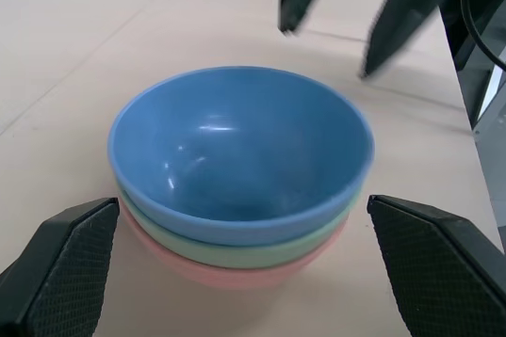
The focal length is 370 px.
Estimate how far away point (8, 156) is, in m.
0.288
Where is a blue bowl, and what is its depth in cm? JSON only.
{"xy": [241, 152], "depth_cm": 24.4}
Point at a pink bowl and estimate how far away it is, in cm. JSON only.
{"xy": [230, 274], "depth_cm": 16.6}
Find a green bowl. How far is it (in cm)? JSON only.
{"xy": [285, 248], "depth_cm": 15.8}
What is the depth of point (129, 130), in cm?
20.4
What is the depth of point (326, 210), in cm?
15.4
